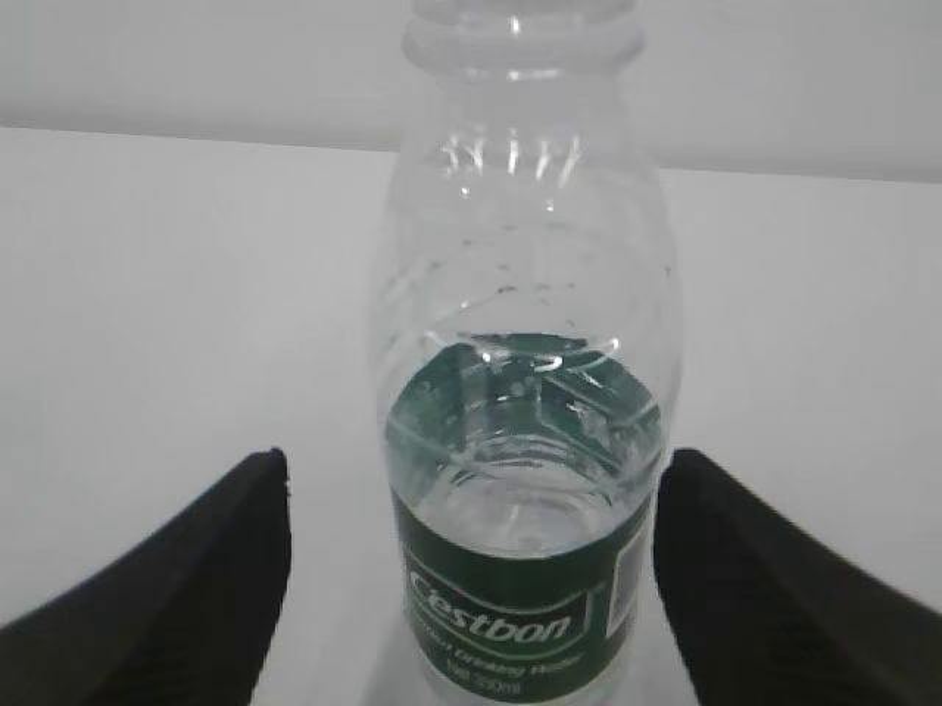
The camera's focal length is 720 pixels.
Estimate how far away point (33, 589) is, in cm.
21.1
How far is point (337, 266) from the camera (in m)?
0.340
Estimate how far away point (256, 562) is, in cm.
10.2
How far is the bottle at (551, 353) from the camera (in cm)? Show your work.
Real size ≈ 12.2 cm
Edge pixels: (371, 353), (679, 353)
Size in the image = 679 - 371 = 308 px
Distance from the camera = focal length * real size / size in the image = 720 * 12.2 / 308 = 28.5 cm
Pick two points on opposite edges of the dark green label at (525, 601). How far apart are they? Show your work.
Real size ≈ 4.9 cm
Edge pixels: (407, 598), (634, 604)
Size in the image = sqrt((634 - 407)^2 + (604 - 598)^2) = 227 px
